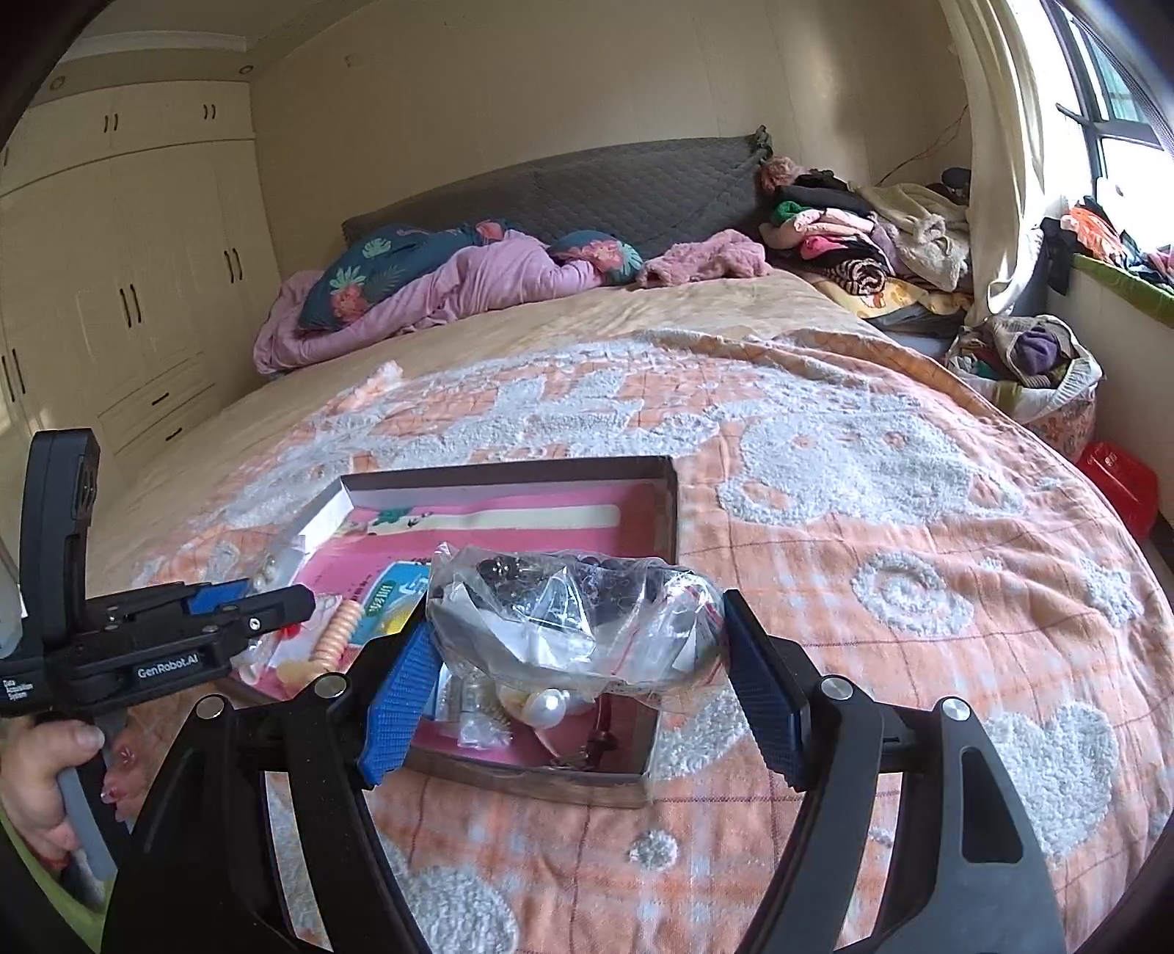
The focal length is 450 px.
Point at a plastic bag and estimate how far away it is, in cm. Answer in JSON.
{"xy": [593, 624], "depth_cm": 9.7}
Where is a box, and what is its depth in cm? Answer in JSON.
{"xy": [446, 498], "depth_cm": 36.2}
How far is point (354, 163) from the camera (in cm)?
181.4
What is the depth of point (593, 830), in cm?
14.3
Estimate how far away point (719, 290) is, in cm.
106.4
